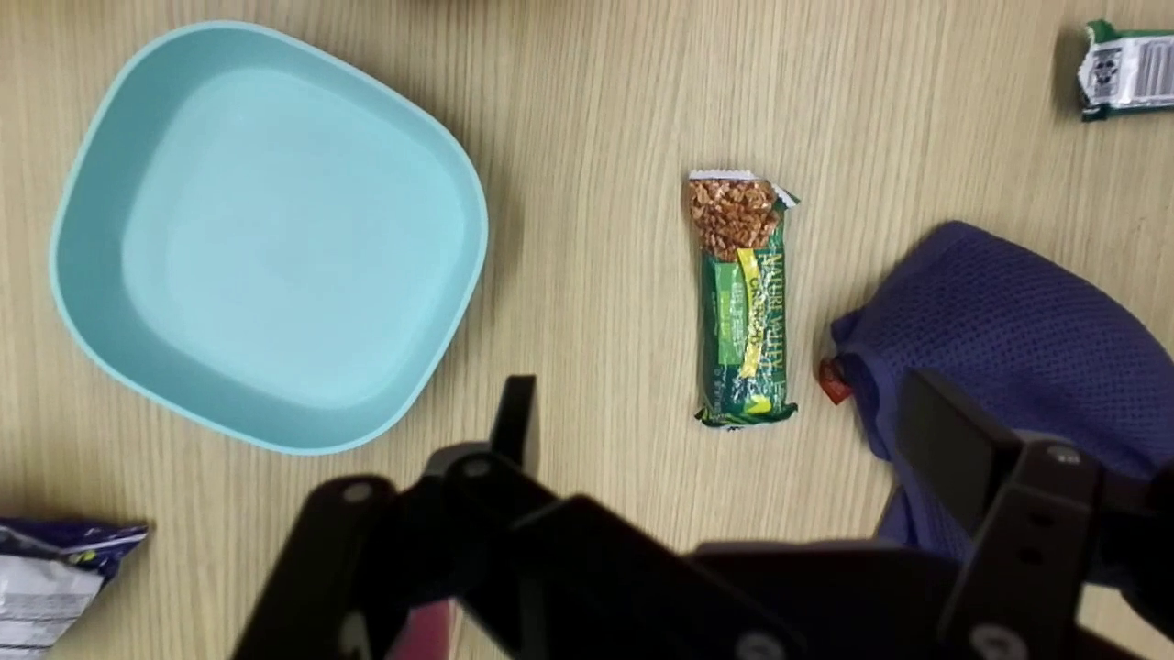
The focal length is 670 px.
the light blue square dish - width (inches):
7.3
the crumpled purple cloth depth (inches):
12.3
distance the light blue square dish at x=284, y=238 to the crumpled purple cloth at x=1018, y=330 (inches):
14.2
